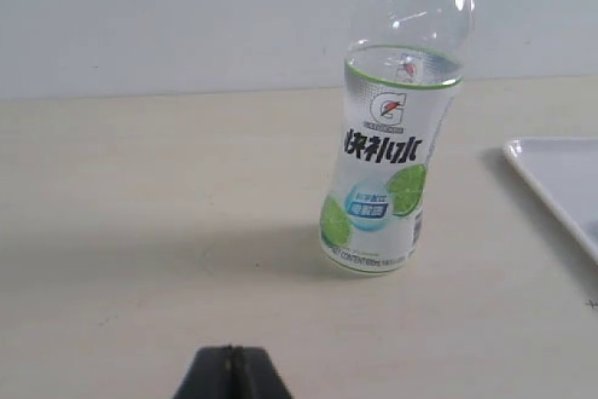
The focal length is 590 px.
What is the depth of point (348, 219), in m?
0.396
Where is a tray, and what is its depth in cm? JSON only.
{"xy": [573, 186], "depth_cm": 51.5}
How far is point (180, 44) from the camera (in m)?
0.621
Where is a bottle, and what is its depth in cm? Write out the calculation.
Location: (385, 174)
Edges: (344, 109), (438, 127)
Span in pixels = √((438 − 344)² + (127 − 109)²) = 96 px
Actual span ≈ 5.6 cm
Depth = focal length × actual span / span in pixels = 590 × 5.6 / 96 = 34.4 cm
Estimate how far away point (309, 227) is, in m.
0.456
